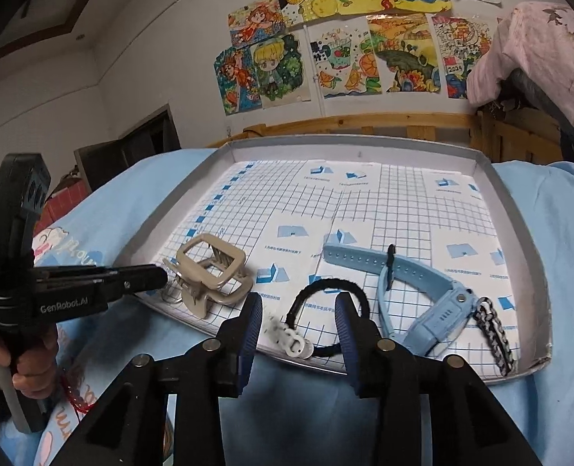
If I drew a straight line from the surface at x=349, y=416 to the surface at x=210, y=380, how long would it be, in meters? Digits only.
0.082

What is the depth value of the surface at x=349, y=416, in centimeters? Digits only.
9.4

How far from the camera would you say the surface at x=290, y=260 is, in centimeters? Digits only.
18.7

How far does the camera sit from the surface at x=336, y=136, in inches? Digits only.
11.1

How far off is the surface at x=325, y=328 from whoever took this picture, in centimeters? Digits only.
14.0

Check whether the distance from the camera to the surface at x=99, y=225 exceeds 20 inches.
Nope

